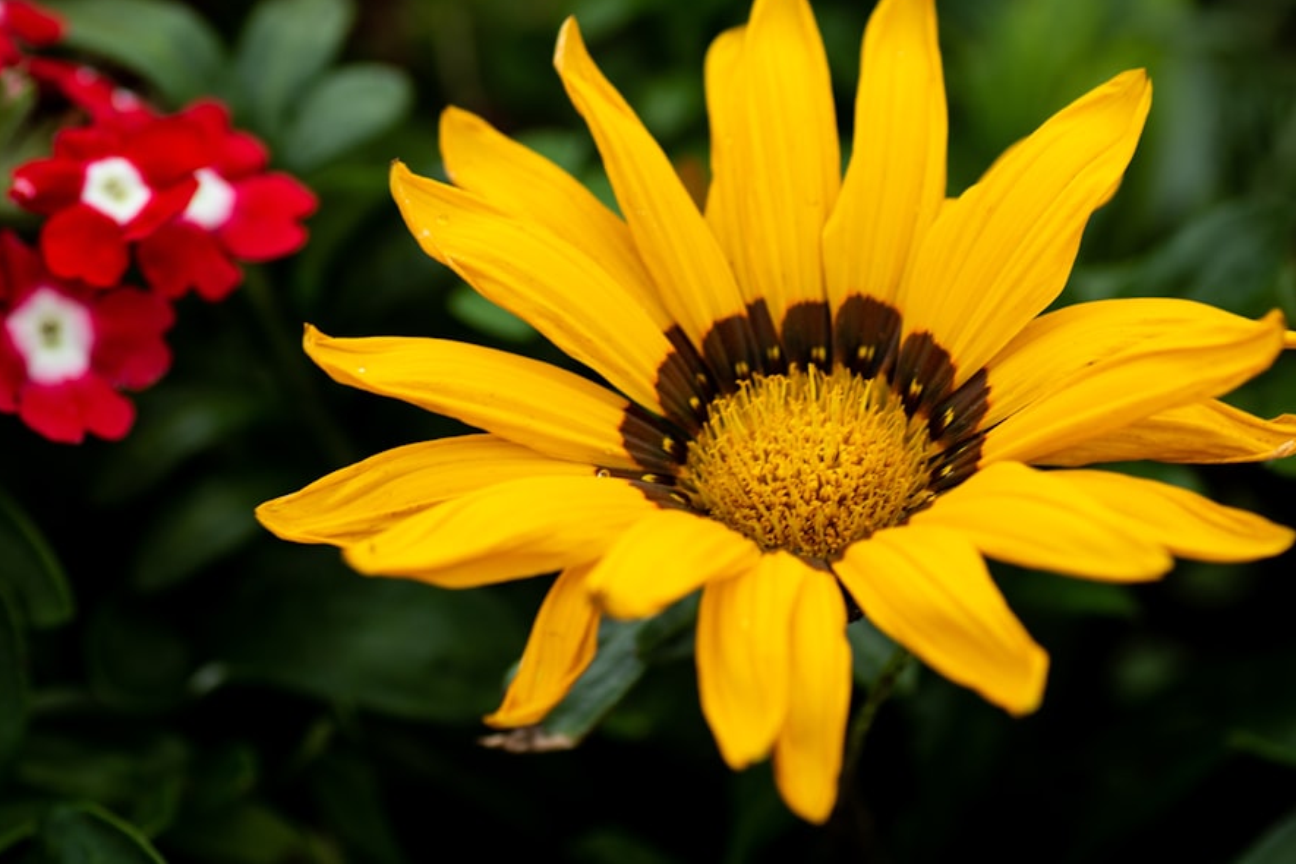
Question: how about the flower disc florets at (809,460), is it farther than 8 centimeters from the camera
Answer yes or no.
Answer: yes

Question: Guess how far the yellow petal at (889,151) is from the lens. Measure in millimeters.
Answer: 189 millimeters, roughly.

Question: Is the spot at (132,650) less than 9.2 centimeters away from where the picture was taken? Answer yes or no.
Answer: no

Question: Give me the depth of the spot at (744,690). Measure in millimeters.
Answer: About 161 millimeters.

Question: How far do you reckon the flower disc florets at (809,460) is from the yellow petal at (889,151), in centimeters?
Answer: About 2.4 centimeters, straight-line.

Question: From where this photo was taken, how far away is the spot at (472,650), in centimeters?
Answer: Somewhere near 21.4 centimeters.

